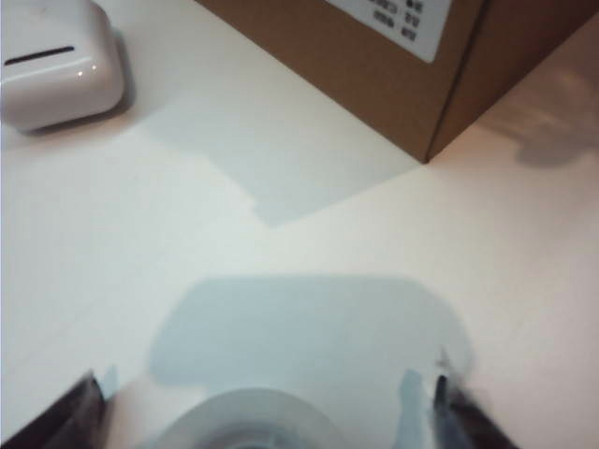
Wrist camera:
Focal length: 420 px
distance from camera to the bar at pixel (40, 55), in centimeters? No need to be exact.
13
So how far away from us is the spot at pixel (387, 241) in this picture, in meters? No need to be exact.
0.12
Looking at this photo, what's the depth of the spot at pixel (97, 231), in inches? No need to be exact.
5
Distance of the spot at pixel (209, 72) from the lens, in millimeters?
152
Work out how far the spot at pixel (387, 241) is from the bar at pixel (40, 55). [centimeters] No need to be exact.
12
